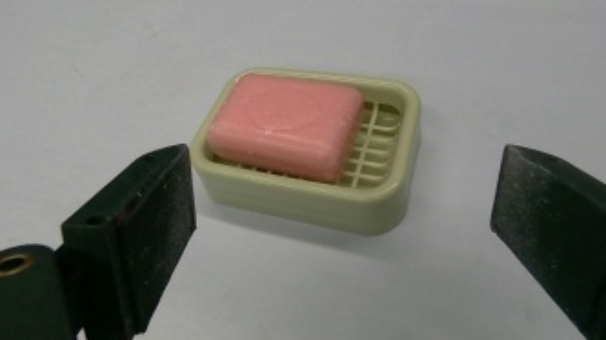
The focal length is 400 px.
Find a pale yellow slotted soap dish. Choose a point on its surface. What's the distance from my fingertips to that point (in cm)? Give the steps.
Where the fingertips would meet: at (341, 175), depth ≈ 11.2 cm
Pale yellow slotted soap dish: at (390, 180), depth ≈ 19.1 cm
Forward = object depth − fingertip depth = 19.1 − 11.2 = 7.9 cm
Right of the fingertips ≈ 3.0 cm
Down from the fingertips ≈ 0.7 cm
Straight-line distance = √(forward² + right² + down²) = √(7.9² + 3.0² + 0.7²) = 8.5 cm
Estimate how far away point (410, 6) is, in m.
0.32
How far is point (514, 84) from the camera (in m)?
0.26
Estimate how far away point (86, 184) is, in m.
0.27
